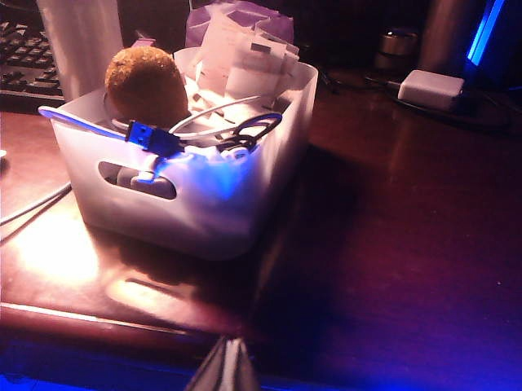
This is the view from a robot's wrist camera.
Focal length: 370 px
- If the end effector travels 7 centimeters straight along where it's pointed, does it stop short of the box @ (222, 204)? True or false?
- True.
- Sighting down the gripper, is the box within 2.2 centimeters of that line? True or false?
- False.
